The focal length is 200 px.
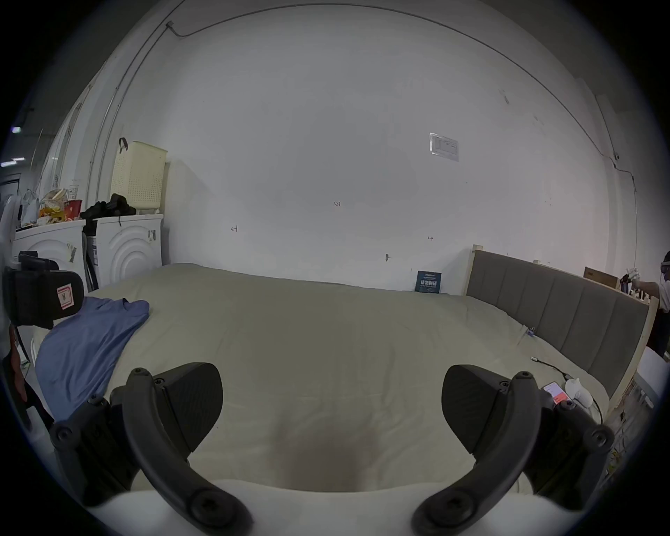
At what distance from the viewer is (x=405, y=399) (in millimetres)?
338

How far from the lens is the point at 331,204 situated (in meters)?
1.12

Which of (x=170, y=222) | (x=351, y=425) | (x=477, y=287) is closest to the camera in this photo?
(x=351, y=425)

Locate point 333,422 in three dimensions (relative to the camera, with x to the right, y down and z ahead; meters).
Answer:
(-0.003, 0.270, 0.279)

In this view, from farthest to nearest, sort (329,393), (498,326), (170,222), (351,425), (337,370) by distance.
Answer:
(170,222) → (498,326) → (337,370) → (329,393) → (351,425)

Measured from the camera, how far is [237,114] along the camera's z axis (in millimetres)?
990

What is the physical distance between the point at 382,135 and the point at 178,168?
1476mm

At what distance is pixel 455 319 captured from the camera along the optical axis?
2.365 ft

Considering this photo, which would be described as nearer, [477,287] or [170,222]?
[477,287]

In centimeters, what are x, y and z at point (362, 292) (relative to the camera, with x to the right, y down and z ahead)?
(14.2, 12.5, 103.5)

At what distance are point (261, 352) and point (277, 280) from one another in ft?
2.18

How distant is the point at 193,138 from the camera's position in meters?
1.01

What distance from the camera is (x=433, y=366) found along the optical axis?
440mm

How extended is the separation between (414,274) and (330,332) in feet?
2.66

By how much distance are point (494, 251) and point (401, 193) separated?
84.0cm

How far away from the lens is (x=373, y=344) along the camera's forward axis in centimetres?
54.1

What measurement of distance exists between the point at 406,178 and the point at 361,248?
515 mm

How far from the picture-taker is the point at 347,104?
3.231 ft

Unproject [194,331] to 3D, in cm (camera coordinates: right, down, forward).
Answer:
(-40.4, 18.1, 46.0)

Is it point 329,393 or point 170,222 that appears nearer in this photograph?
point 329,393

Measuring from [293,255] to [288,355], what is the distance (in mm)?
796

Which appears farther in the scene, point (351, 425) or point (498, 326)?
point (498, 326)

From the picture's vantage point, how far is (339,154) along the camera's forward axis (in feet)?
3.48
